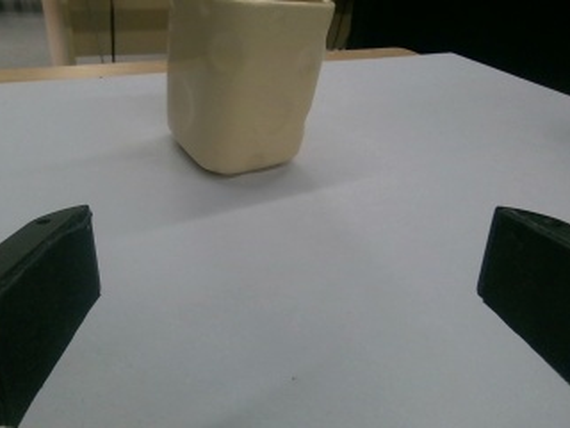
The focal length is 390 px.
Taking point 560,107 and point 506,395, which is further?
point 560,107

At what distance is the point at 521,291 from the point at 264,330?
0.11 meters

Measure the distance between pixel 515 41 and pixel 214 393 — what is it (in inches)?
54.18

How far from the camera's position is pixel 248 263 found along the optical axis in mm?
209

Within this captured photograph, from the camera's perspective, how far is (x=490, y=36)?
4.062 feet

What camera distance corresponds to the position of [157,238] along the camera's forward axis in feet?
0.69

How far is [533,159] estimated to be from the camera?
0.39 meters

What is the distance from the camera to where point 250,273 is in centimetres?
20.3

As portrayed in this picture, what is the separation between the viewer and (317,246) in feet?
0.75

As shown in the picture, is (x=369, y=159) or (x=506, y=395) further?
(x=369, y=159)

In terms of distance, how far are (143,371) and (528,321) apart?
0.431 feet

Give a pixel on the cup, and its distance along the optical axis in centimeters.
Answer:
(244, 84), 22.2 centimeters

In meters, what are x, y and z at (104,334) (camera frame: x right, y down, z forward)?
(-0.078, 0.052, 0.159)

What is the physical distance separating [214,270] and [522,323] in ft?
0.46

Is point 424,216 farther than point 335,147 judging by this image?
No

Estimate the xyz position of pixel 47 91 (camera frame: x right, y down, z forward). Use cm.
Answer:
(-21.4, -11.0, 32.7)

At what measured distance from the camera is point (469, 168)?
0.35 meters

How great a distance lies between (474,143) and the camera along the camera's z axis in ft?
1.30
